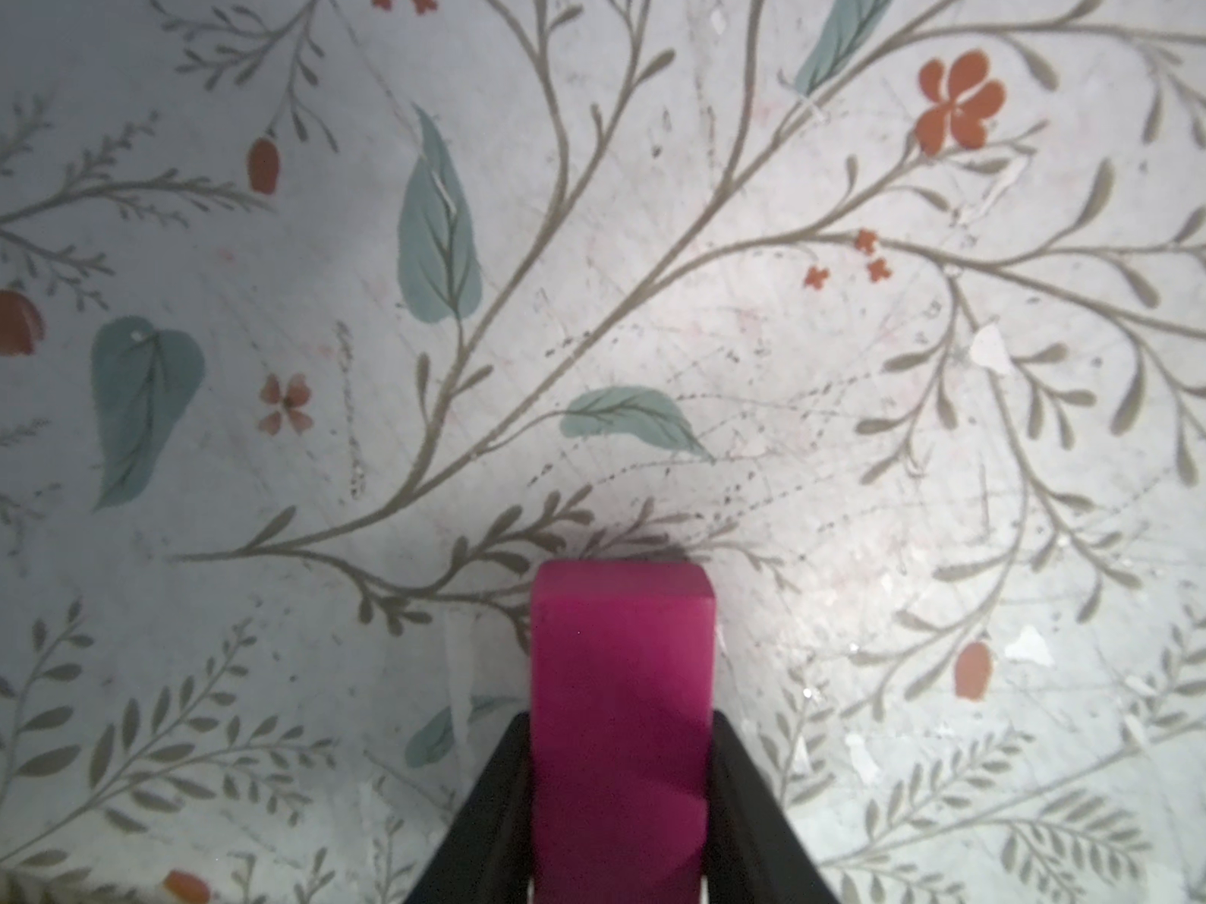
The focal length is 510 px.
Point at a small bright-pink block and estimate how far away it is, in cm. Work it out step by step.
Location: (622, 649)
Opposite edges: (531, 732), (710, 732)
Span in pixels = 710 − 531 = 179 px
Physical span ≈ 2.8 cm
Depth = focal length × physical span ÷ span in pixels = 510 × 2.8 ÷ 179 = 8.0 cm
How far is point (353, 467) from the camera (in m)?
0.09
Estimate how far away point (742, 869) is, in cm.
6.5
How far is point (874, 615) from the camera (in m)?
0.10
